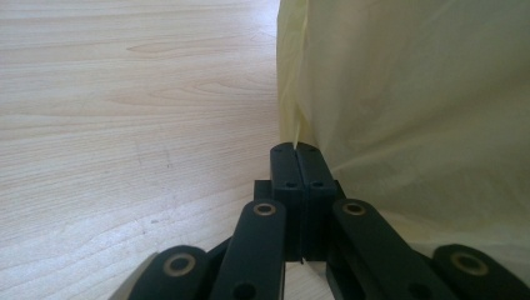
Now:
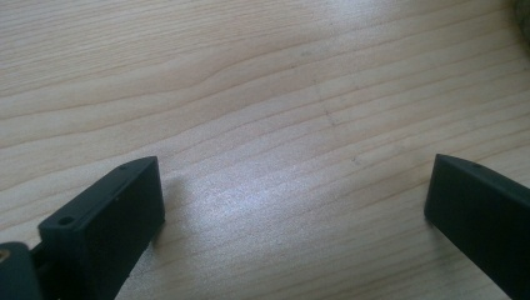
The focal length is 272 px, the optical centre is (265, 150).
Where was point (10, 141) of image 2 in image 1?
out of view
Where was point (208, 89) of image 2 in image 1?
[81, 253]
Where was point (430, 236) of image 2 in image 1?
out of view
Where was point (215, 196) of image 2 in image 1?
out of view
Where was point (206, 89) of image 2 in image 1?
[80, 253]
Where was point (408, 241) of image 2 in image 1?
out of view
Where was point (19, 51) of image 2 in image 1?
out of view
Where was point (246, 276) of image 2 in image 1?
out of view
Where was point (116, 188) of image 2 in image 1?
on the gripper
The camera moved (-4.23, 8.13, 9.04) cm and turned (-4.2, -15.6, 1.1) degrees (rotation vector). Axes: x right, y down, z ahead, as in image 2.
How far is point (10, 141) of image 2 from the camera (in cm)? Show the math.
Same point in image 1: out of view, so can't triangulate
Depth ≈ 10.8 cm
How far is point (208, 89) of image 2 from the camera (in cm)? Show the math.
Same point in image 1: (81, 253)
Lens distortion: small
With the camera's turn undone = (81, 253) rotated by (4.2, 15.6, -1.1) degrees = (178, 222)
Parallax in y = 222 − 89 = 133 px
Pixels from centre = 222 − 150 = 72 px
Depth = (focal length × move down − pixels from centre × move ahead) ÷ parallax = (272 × 8.13 − 72 × 9.04) ÷ 133 = (2211.36 − 650.88) ÷ 133 = 1560.48 ÷ 133 = 11.7 cm
